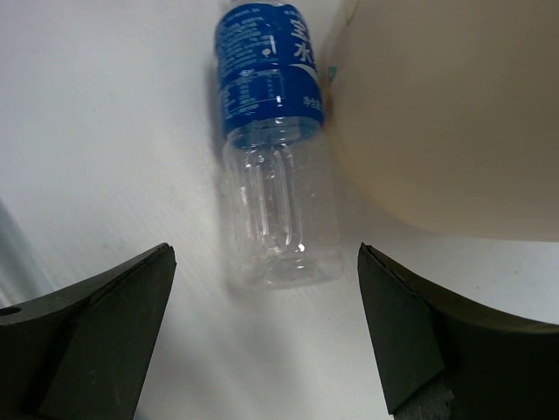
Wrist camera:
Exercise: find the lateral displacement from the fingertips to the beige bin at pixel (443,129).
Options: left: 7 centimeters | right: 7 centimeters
right: 7 centimeters
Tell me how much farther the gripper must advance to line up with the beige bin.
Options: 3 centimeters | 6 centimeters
3 centimeters
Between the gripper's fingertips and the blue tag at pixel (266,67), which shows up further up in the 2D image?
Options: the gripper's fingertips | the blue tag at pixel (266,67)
the blue tag at pixel (266,67)
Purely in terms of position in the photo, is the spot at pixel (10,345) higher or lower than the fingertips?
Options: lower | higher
lower
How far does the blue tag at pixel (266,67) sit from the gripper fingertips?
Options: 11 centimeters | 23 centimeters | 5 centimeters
11 centimeters
